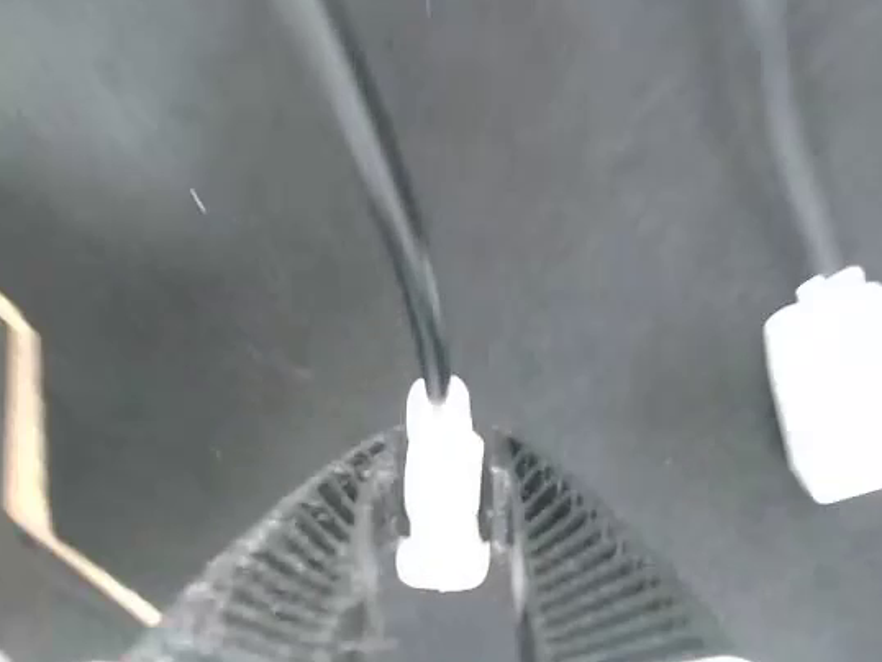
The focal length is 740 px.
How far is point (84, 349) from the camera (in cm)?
20.0
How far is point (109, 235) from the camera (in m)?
0.190
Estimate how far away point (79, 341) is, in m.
0.200
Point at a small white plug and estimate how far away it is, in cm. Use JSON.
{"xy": [445, 557], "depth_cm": 12.6}
